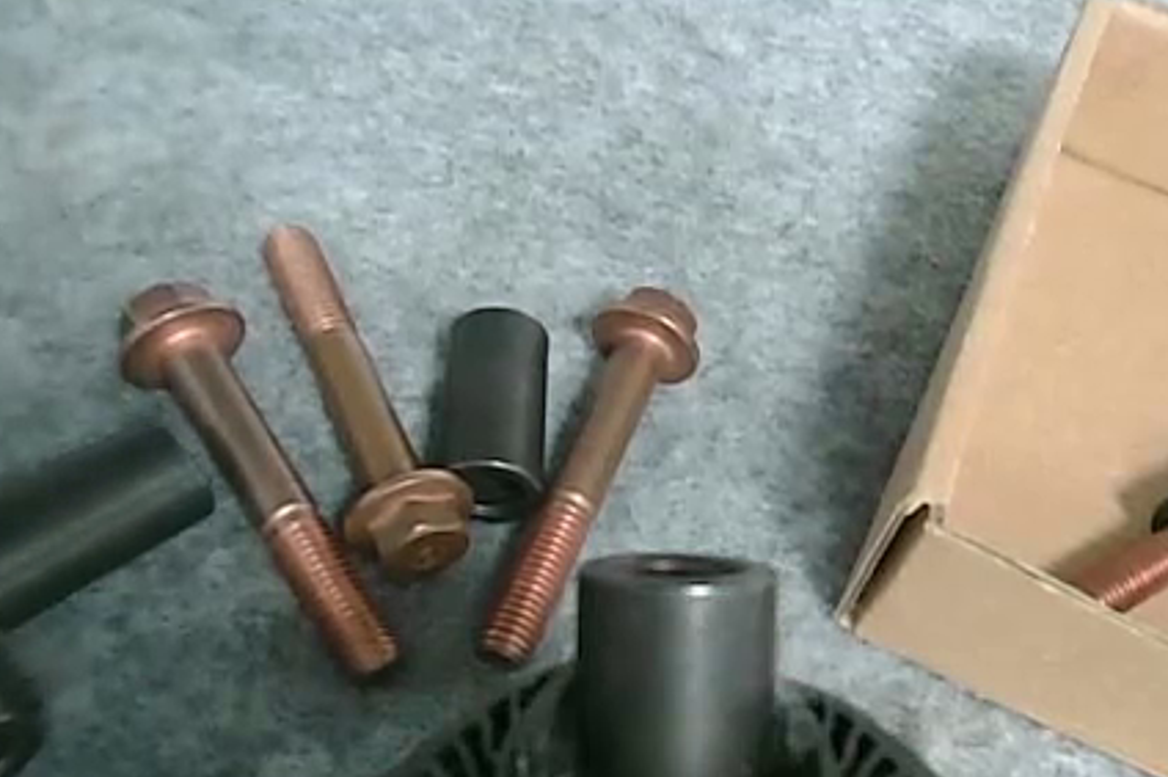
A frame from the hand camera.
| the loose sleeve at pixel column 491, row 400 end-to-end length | 3.7 cm. |
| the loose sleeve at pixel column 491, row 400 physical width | 1.9 cm. |
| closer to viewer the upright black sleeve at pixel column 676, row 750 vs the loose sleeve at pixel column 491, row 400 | The upright black sleeve. |
